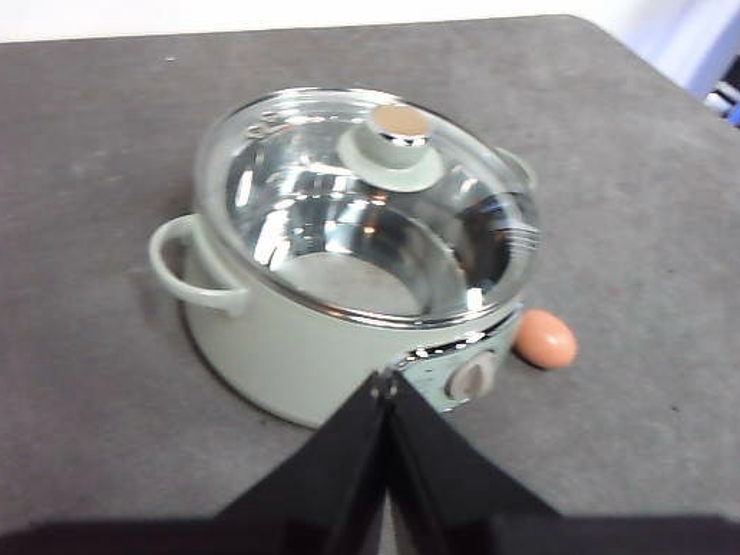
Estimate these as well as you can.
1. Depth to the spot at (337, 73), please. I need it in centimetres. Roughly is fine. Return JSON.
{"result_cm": 81}
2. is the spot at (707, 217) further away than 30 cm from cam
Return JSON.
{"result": true}
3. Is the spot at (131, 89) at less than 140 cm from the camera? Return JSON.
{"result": true}
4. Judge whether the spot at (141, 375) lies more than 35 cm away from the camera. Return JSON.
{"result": true}
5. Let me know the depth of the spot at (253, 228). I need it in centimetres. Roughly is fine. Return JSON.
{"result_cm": 49}
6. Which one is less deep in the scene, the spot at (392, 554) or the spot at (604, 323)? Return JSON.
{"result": "spot at (392, 554)"}
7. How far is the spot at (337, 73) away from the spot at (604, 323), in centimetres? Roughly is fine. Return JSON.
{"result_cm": 44}
